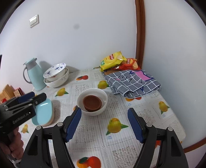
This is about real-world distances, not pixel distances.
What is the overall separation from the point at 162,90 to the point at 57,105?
0.674 metres

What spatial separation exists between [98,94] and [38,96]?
0.809 feet

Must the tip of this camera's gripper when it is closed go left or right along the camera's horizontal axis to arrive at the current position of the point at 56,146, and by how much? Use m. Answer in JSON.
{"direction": "left", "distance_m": 0.041}

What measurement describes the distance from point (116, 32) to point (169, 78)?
19.52 inches

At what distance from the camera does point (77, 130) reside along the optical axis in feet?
0.856

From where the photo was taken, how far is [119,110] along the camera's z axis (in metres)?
0.321

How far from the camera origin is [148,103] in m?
0.327

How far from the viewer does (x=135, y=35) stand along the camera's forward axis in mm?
526

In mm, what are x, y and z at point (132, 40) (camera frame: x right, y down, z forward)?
(237, -400, 556)

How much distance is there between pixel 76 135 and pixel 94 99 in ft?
0.533

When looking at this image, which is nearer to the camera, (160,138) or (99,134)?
(160,138)

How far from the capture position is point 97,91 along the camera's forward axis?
0.343 m

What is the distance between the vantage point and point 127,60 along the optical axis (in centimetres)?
52.3

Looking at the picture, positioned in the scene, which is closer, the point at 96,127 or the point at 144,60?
the point at 96,127

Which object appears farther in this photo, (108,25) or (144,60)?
(144,60)

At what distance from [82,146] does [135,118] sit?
0.239 meters

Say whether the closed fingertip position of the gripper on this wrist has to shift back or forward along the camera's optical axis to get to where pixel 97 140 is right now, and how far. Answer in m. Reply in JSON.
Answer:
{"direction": "forward", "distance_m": 0.104}

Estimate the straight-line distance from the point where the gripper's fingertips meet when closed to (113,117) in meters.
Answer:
0.192

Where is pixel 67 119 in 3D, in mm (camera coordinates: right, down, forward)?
(-44, 37, 81)

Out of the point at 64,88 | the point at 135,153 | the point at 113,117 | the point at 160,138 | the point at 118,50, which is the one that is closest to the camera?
the point at 160,138

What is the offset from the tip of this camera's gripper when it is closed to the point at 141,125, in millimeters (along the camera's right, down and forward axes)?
(38, 4, -57)

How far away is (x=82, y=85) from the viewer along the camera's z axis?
450 millimetres

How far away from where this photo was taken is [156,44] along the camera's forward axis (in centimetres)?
40.9

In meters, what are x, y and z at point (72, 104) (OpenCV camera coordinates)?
(-0.155, 0.079, 0.355)

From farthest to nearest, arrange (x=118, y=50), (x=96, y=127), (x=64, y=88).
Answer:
(x=118, y=50)
(x=64, y=88)
(x=96, y=127)

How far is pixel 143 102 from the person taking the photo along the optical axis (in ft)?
1.094

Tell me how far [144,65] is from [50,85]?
2.454 ft
